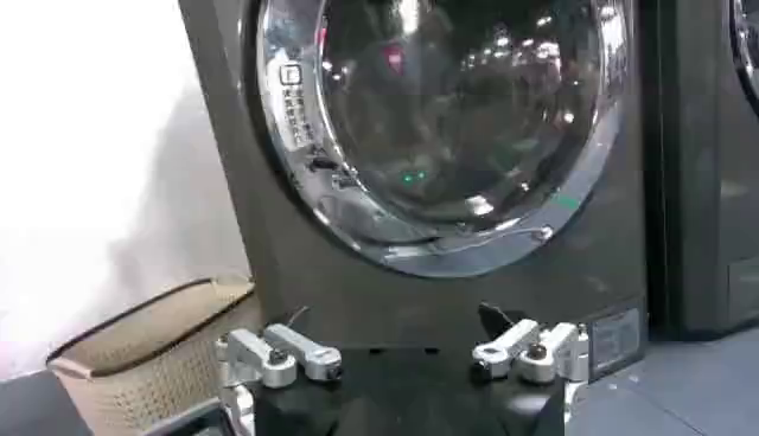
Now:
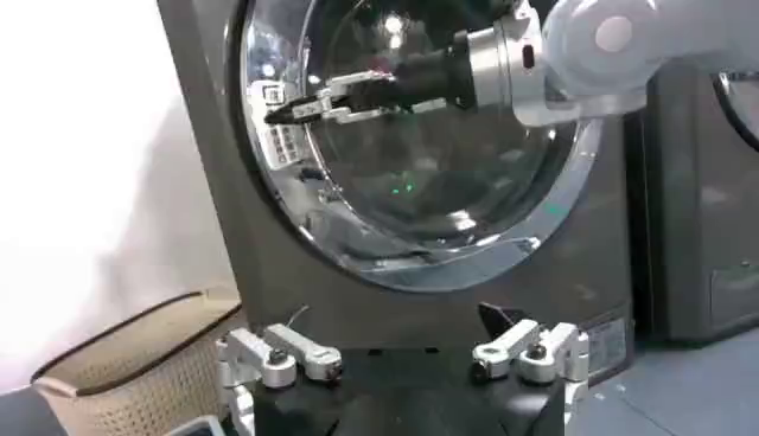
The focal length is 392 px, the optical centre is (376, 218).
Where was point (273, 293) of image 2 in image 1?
[287, 278]
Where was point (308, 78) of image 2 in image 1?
[323, 63]
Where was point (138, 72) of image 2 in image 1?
[150, 59]
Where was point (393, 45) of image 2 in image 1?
[406, 29]
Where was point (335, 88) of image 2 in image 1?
moved
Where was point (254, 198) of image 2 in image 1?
[269, 183]
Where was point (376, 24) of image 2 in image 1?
[391, 6]
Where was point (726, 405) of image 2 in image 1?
[741, 400]
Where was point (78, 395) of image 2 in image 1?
[93, 376]
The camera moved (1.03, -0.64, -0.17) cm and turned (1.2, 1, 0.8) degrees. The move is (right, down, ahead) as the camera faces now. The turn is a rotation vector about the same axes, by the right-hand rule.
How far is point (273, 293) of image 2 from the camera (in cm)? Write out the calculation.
Match in image 1: (287, 278)
Lens distortion: small
Corrected for the turn = (287, 278) rotated by (-1.2, -1, -0.8) degrees = (280, 288)
Parallax in x = 280 − 273 = 7 px, too small to triangulate
Estimated depth ≈ 54.6 cm
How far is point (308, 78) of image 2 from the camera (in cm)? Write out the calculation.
Match in image 1: (323, 63)
Lens distortion: small
Corrected for the turn = (323, 63) rotated by (-1.2, -1, -0.8) degrees = (314, 73)
Parallax in x = 314 − 308 = 6 px, too small to triangulate
Estimated depth ≈ 50.3 cm
